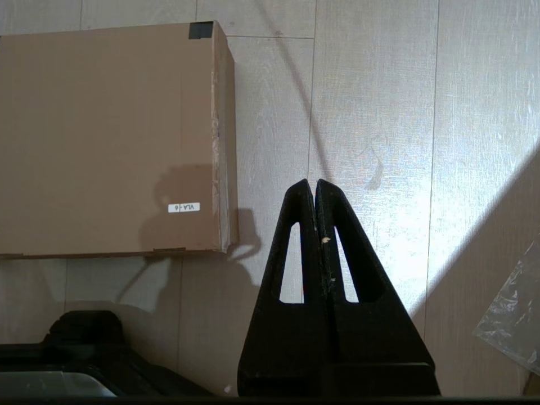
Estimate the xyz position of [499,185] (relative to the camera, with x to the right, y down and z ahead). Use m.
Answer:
(0.366, -0.027, 0.560)

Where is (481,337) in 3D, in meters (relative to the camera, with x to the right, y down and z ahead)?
(0.333, 0.212, 0.553)

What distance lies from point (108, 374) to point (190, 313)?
0.233 meters

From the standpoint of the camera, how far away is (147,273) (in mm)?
623

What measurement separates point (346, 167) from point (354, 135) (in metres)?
0.055

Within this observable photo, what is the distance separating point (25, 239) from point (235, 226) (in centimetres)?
28.6

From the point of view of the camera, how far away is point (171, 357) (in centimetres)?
61.1

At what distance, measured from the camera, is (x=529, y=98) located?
56.5 cm

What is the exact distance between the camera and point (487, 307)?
1.819 feet

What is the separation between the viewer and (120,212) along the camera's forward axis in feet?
1.576

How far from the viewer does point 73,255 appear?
18.97 inches

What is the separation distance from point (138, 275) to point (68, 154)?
0.233 metres

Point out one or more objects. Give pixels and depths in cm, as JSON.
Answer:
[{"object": "white label", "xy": [184, 207], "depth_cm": 47.5}]

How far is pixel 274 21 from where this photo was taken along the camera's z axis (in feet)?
1.977

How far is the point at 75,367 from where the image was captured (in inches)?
14.77
